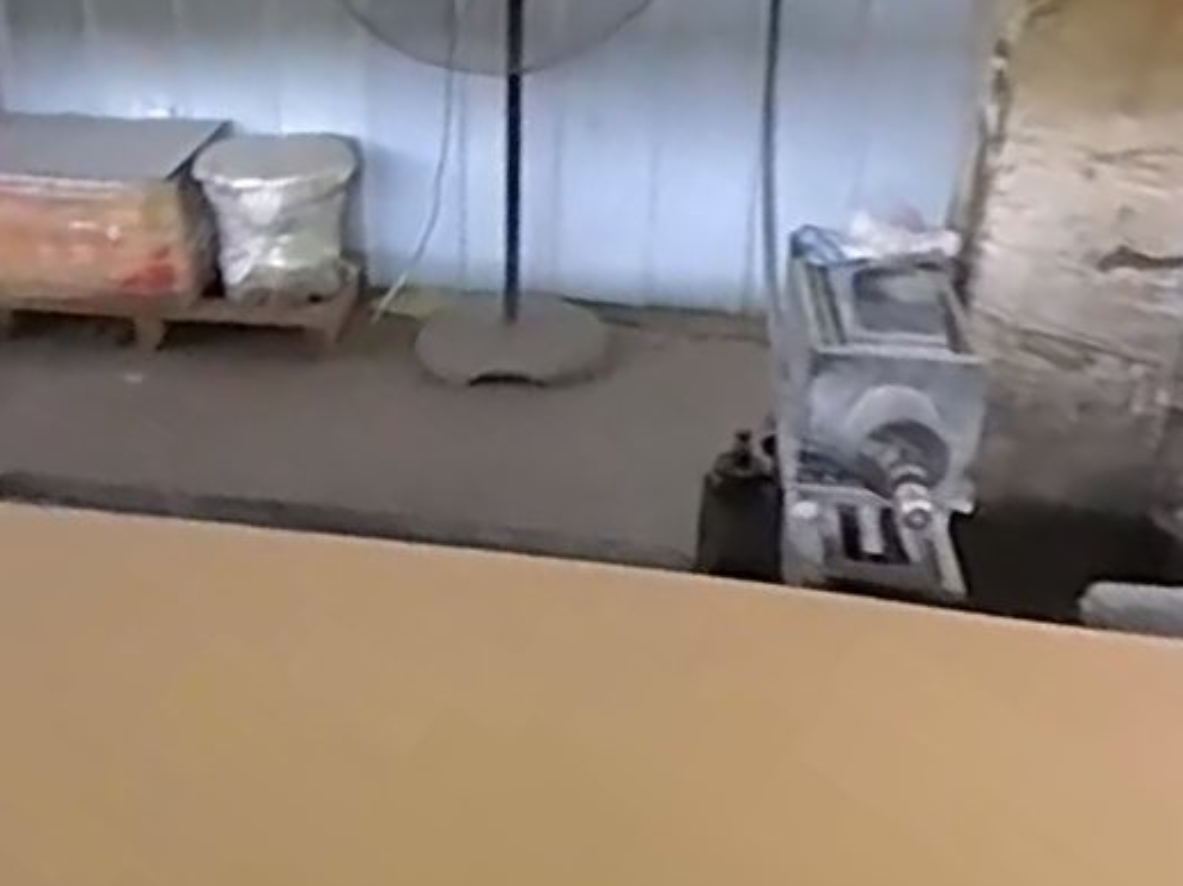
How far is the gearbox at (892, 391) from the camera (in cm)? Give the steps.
Edge pixels: (897, 252), (861, 588)
Actual size ≈ 28.7 cm
Apparent size = √((897 - 861)² + (588 - 252)²) = 338 px
Focal length ≈ 1360 px
Distance = focal length × actual size / apparent size = 1360 × 28.7 / 338 = 115.5 cm
